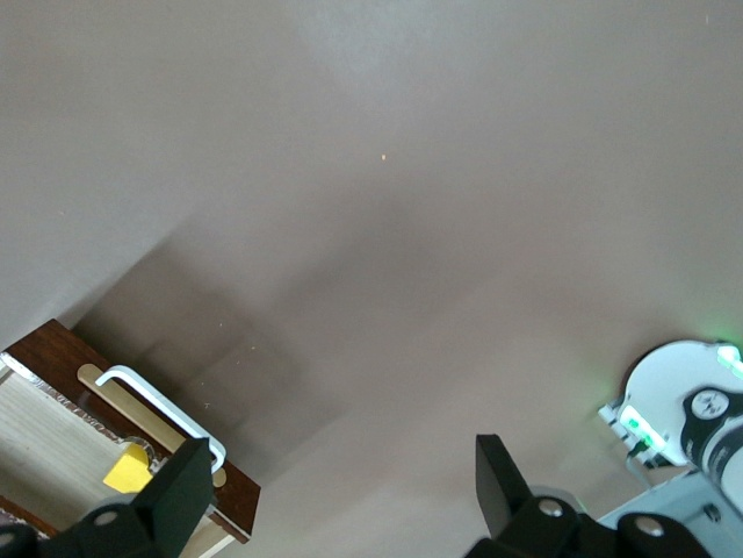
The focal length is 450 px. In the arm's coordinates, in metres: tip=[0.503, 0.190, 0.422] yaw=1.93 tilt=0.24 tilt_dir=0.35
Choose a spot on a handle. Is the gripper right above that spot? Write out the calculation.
Handle: at (156, 401)
Where the gripper would land: (362, 208)
Offset right in the image ≈ -0.225 m
Offset up in the image ≈ -0.174 m
Image right, in the arm's axes = (cos(yaw), sin(yaw)) = (cos(1.93), sin(1.93)) = (-0.352, 0.936)
Image up, in the arm's axes = (-sin(yaw), cos(yaw)) = (-0.936, -0.352)
Move = offset right * image right + offset up * image up = -0.225 * (-0.352, 0.936) + (-0.174) * (-0.936, -0.352) = (0.242, -0.149) m
Goal = tip + move = (0.503, 0.190) + (0.242, -0.149) = (0.745, 0.041) m
Distance to move = sqrt(0.242^2 + (-0.149)^2) = 0.284 m
Lined up (within 0.02 m)? 0.284 >= 0.02, so no
